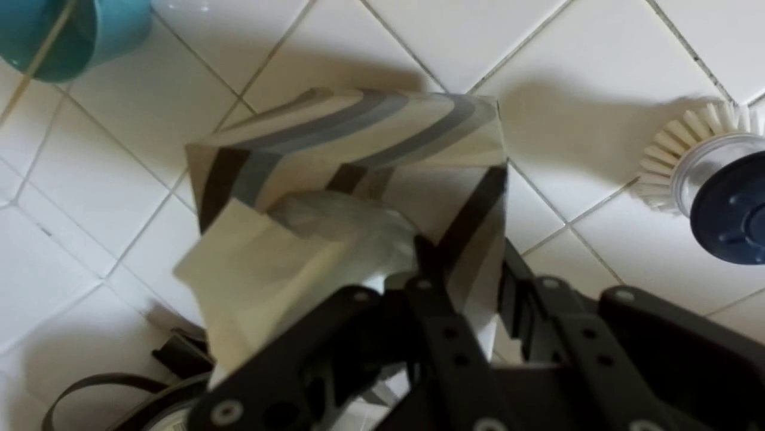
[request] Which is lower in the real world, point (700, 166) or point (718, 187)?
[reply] point (700, 166)
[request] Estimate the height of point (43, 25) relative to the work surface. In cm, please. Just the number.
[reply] 3.0
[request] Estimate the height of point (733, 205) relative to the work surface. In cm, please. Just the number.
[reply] 7.7
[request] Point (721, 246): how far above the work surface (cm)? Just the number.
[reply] 7.5
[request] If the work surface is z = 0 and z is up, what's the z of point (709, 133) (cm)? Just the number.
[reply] 1.8
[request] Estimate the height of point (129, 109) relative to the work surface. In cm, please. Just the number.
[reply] 0.0
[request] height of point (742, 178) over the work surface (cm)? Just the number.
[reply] 7.5
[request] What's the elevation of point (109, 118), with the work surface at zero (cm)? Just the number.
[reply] 0.0
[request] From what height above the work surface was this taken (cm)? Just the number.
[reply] 28.9
